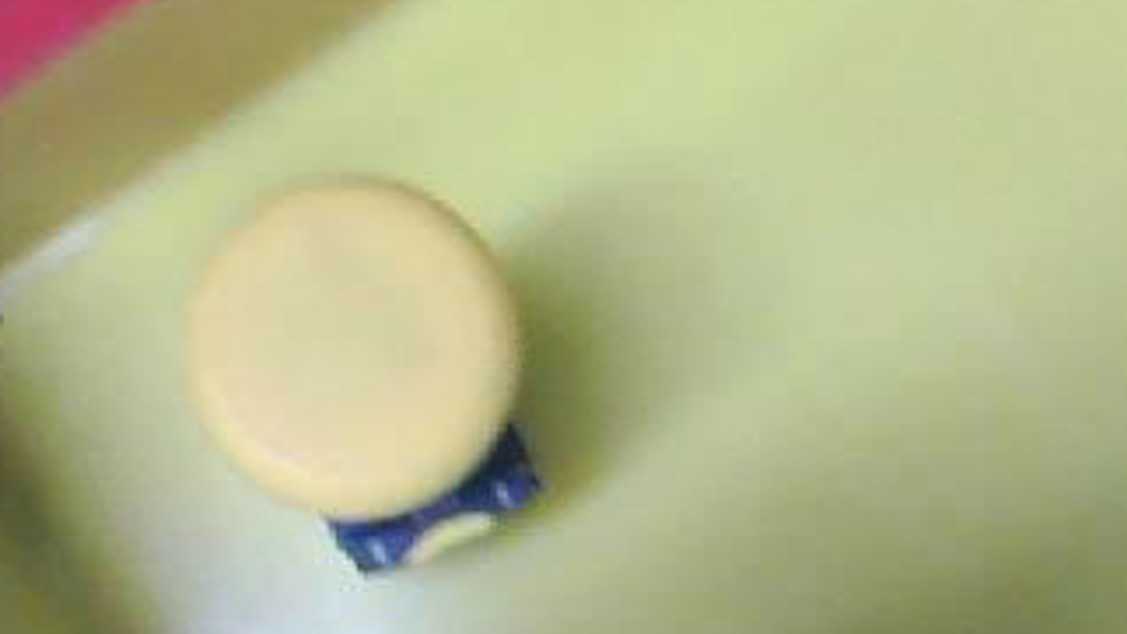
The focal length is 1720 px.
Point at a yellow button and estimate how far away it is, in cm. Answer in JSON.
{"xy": [355, 334], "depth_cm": 19.3}
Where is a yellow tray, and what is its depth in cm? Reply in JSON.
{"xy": [967, 26], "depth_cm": 27.1}
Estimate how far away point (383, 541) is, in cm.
22.5
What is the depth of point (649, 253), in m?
0.269
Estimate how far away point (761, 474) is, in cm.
26.2
